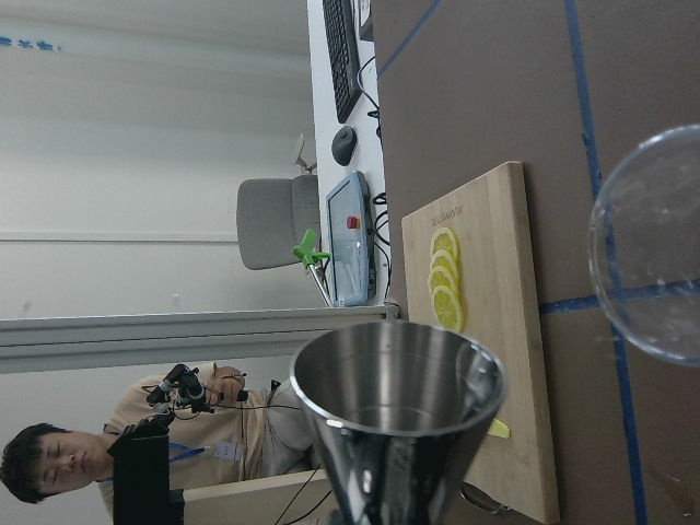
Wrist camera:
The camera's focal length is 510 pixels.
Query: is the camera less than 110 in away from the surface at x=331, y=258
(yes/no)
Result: Yes
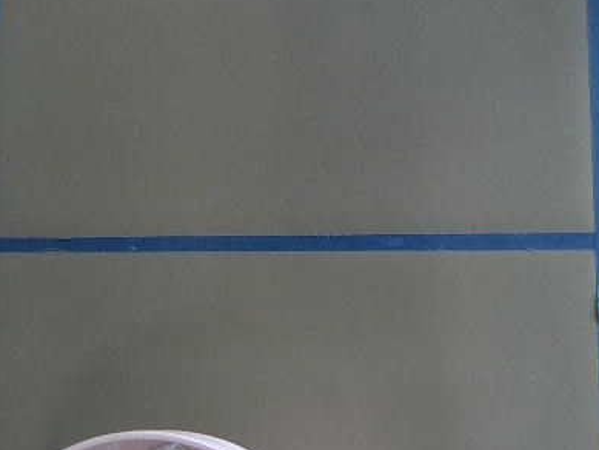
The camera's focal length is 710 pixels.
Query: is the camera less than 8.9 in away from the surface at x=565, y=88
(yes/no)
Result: No
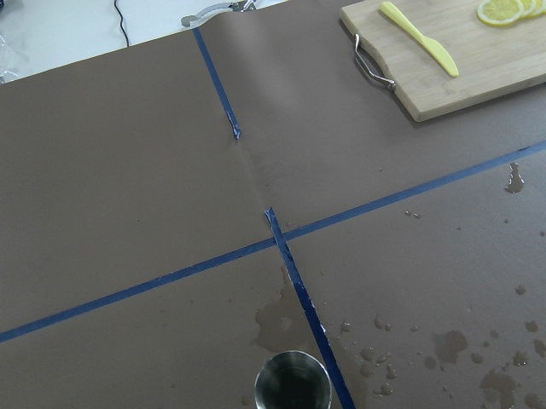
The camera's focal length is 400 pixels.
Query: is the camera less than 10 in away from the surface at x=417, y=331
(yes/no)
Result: No
